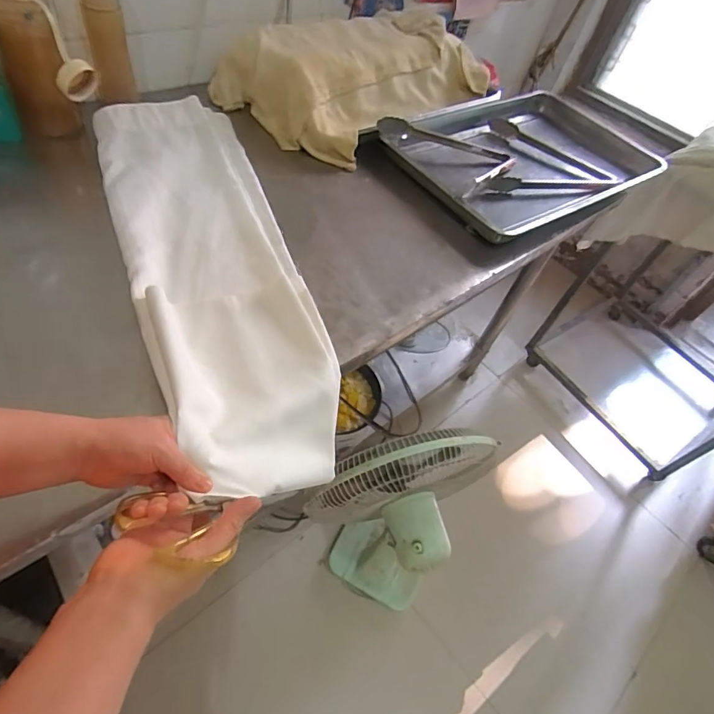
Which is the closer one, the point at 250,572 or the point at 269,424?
the point at 269,424

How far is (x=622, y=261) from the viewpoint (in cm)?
195.7

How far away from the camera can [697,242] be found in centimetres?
113.4

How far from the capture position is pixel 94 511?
470mm

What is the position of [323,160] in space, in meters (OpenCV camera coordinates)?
(-0.072, -0.409, 0.961)

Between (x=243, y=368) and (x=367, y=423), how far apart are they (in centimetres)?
60.9

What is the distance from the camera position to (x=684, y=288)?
1772 millimetres

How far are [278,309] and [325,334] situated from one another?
0.262ft

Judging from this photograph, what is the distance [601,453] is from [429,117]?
118.0cm

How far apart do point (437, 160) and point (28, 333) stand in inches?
34.64

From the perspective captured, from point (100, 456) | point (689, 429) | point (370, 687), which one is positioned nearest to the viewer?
point (100, 456)

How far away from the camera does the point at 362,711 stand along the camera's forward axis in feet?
3.38

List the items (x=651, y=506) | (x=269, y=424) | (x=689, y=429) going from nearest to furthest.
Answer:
(x=269, y=424)
(x=651, y=506)
(x=689, y=429)

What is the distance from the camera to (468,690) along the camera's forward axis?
1084 millimetres

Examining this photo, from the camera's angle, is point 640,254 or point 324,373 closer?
point 324,373

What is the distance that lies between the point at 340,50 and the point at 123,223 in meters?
0.70

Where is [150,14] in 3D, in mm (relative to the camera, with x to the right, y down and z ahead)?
(-509, -845, 1132)

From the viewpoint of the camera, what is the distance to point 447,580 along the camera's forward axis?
1226 mm

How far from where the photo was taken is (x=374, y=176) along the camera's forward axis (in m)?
0.99

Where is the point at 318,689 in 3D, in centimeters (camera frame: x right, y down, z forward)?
(-8.8, 75.3, 104.3)

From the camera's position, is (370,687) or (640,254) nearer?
(370,687)

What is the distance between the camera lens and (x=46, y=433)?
0.38 m

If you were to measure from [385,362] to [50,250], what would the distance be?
938 mm
